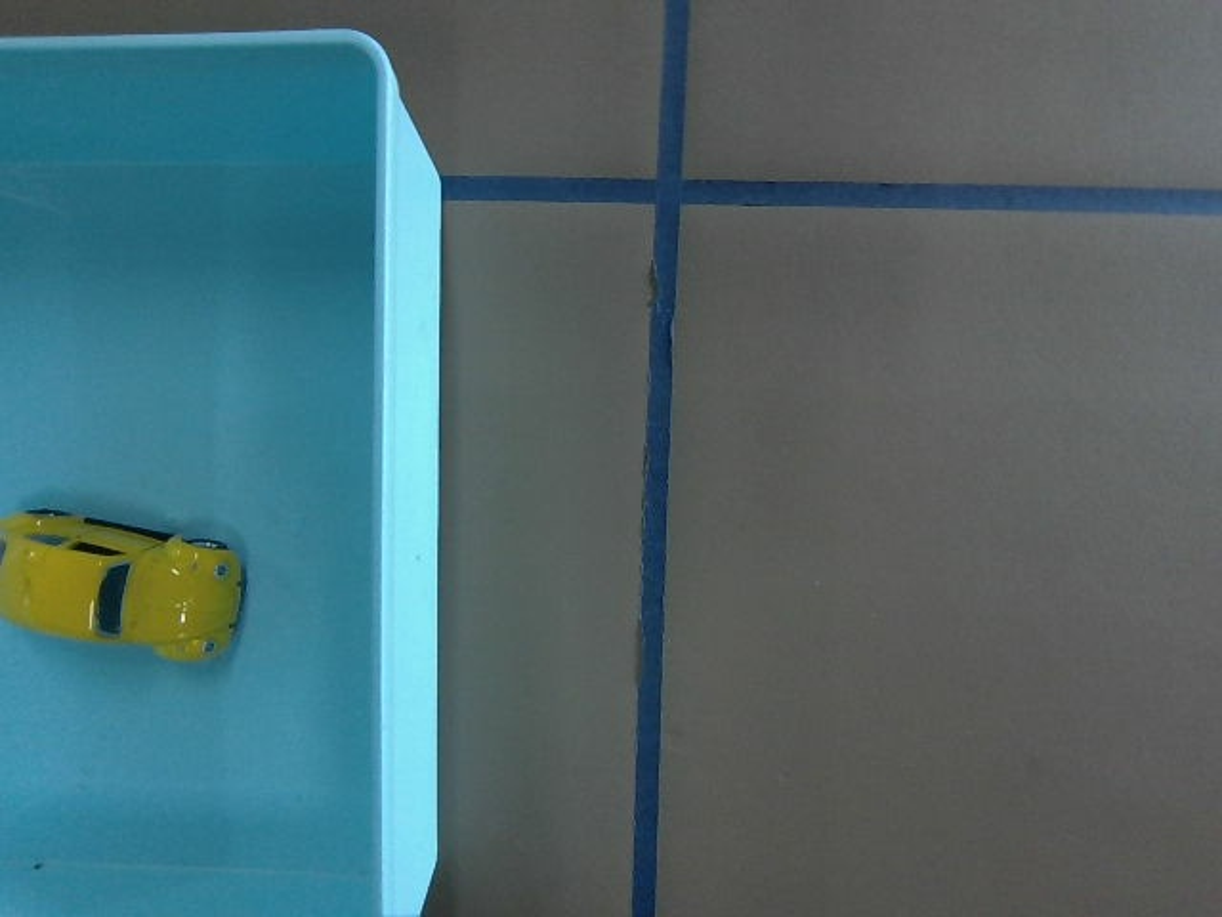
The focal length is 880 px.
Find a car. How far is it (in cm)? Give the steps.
Location: (83, 577)
Endpoints: (105, 643), (128, 525)
Size in the image = sqrt((128 - 105)^2 + (643 - 525)^2) = 120 px
Real size ≈ 5.0 cm
Distance from the camera = focal length * real size / size in the image = 880 * 5.0 / 120 = 36.7 cm
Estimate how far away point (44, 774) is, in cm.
38.8
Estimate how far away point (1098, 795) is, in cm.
37.6
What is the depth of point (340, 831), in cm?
38.5
